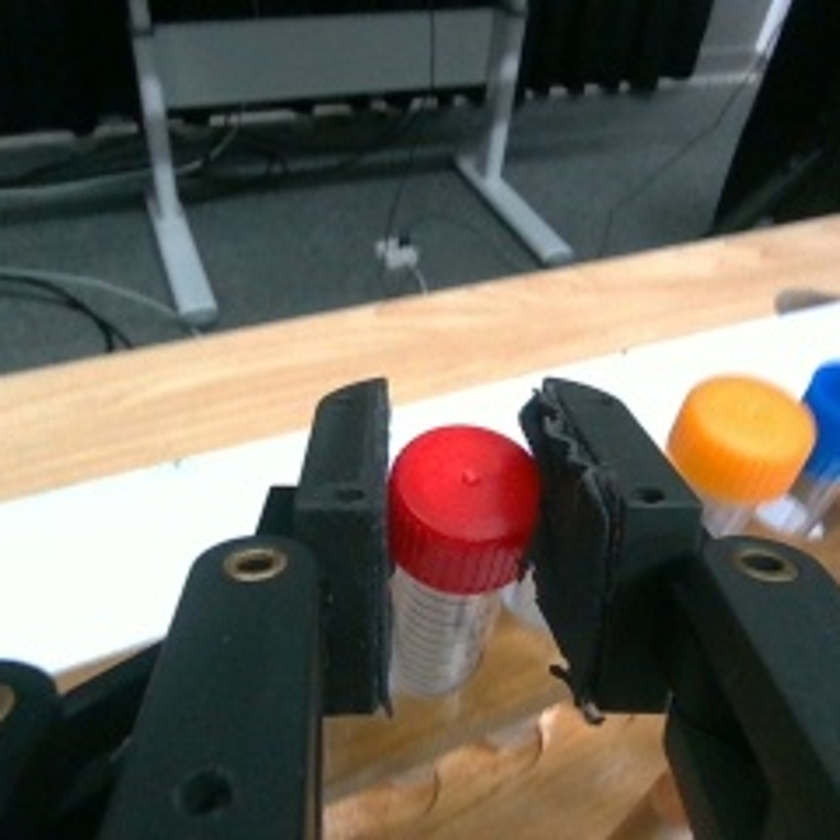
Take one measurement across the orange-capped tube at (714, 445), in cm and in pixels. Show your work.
Actual span ~ 2.0 cm
Endpoints: (673, 425), (789, 483)
Span in pixels = sqrt((789 - 673)**2 + (483 - 425)**2) = 130 px
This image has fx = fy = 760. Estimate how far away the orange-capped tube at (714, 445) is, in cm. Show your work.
Distance from the camera = focal length * actual span / span in pixels = 760 * 2.0 / 130 = 11.7 cm
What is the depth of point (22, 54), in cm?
171.8
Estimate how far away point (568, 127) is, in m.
2.14
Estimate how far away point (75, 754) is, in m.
0.06
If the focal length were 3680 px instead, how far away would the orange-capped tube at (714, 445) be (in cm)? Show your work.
Distance from the camera = focal length * actual span / span in pixels = 3680 * 2.0 / 130 = 56.6 cm
